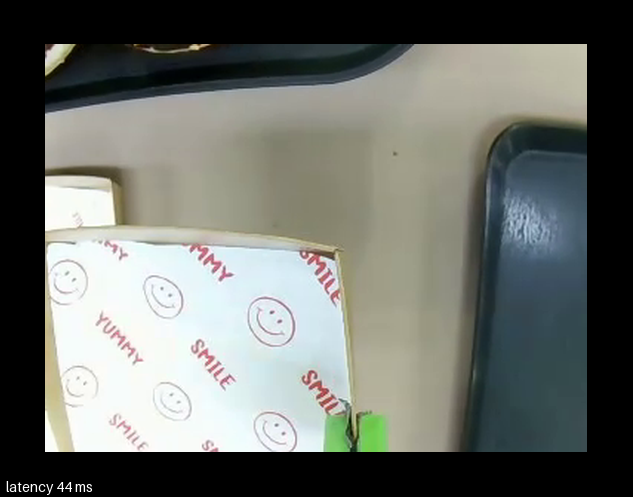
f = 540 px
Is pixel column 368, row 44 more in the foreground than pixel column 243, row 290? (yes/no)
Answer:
no
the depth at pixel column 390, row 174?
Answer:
375 mm
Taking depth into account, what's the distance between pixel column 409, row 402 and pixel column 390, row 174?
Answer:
179 mm
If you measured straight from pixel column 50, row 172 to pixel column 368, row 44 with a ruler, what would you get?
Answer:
270 mm
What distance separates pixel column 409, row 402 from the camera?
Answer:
408 mm
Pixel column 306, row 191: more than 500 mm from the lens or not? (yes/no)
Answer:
no
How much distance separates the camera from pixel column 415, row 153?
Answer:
371 mm
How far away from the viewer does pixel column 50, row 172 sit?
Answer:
405 mm
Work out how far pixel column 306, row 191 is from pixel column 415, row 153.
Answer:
82 mm
